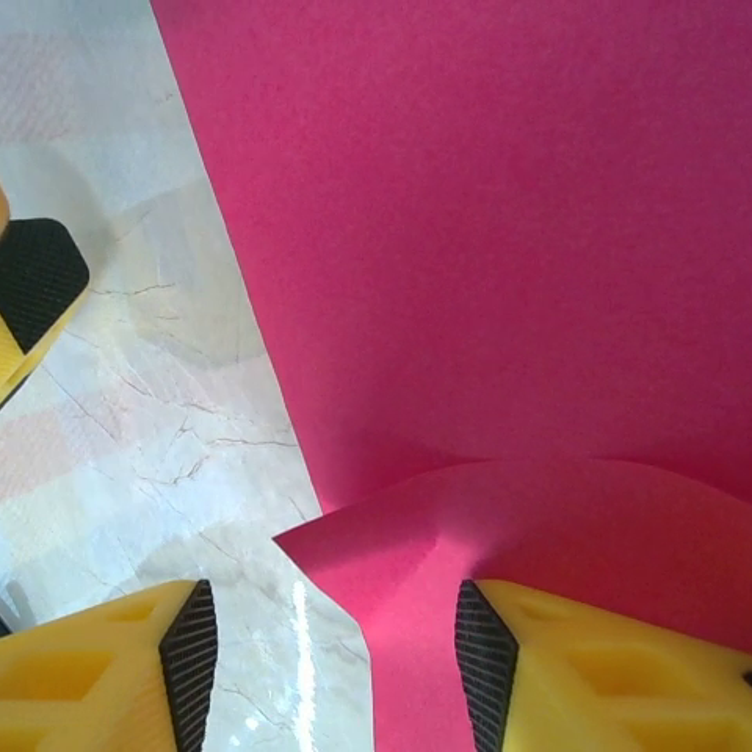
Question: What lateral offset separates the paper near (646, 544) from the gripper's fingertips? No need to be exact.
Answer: Probably 4 cm right.

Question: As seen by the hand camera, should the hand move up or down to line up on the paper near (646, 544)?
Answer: Up from the camera's view.

